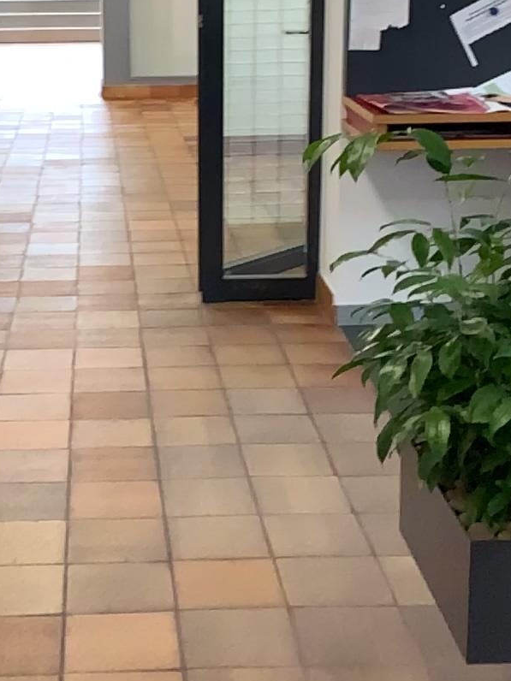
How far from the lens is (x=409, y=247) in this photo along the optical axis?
2679mm

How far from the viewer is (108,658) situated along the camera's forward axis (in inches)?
115

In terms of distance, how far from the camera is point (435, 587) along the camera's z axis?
2.53 meters

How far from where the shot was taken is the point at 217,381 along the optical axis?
457 centimetres

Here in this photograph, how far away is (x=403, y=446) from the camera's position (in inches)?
94.6

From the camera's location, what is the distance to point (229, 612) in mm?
3124
